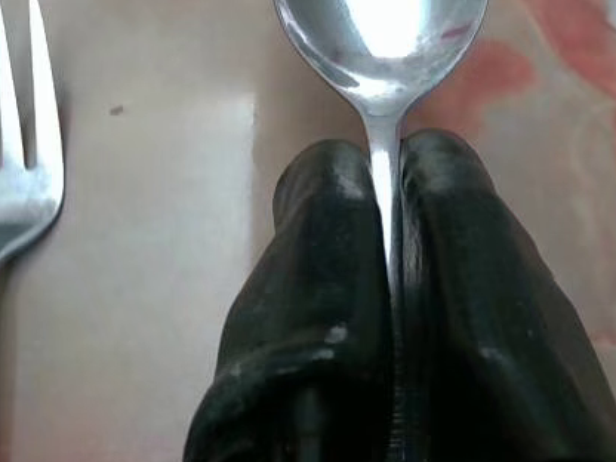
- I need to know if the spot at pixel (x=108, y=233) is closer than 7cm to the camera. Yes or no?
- No
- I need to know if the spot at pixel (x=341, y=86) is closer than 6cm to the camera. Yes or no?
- No
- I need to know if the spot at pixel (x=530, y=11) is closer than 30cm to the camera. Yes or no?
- Yes
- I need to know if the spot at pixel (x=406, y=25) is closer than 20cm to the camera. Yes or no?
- Yes
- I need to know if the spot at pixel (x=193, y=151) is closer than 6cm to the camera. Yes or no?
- No
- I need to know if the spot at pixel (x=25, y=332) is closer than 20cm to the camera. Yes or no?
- Yes
